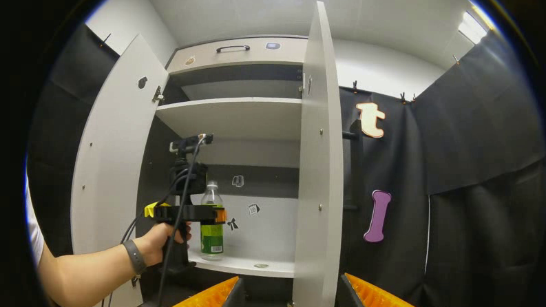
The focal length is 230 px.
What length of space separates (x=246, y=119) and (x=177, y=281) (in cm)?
77.9

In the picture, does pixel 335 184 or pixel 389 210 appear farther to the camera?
pixel 389 210

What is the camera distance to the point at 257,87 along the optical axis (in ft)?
2.475

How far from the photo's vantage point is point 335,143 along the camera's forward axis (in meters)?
0.215

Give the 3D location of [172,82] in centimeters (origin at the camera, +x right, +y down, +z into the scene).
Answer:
(-38.0, -32.8, 73.5)

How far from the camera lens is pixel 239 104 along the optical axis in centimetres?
58.2

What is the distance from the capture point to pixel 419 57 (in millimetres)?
2030

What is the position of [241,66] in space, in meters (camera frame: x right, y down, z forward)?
(-0.101, -0.318, 0.639)

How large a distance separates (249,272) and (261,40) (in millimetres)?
778

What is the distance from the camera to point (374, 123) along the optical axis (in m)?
1.157

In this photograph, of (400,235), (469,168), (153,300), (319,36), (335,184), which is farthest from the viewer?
(400,235)

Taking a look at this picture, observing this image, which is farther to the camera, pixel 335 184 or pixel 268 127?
pixel 268 127

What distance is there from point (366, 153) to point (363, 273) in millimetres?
708

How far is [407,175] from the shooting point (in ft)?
3.457

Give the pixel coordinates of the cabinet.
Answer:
[237,115]

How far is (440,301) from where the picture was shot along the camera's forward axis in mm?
616

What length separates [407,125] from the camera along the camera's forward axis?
1.205m

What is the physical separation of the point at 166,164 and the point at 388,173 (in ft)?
3.472
